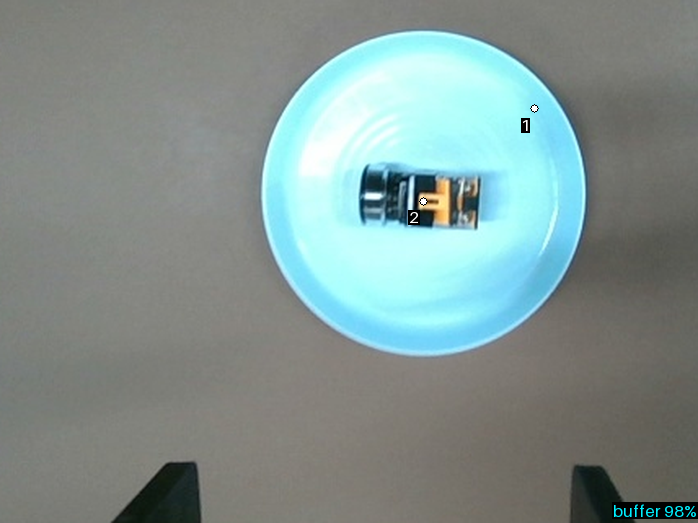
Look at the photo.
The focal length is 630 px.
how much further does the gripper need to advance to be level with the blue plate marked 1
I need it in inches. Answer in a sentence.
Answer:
The along-axis distance from the fingertips to the blue plate marked 1 works out to 8.0 in.
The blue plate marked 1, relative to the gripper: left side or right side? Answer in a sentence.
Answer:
Relative to my fingers, the blue plate marked 1 is on my right.
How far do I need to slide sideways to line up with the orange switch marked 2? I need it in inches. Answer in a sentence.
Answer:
To be in line with the orange switch marked 2, the fingertips should slide 0.4 in to the right.
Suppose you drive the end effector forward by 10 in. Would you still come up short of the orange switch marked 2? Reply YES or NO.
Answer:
NO
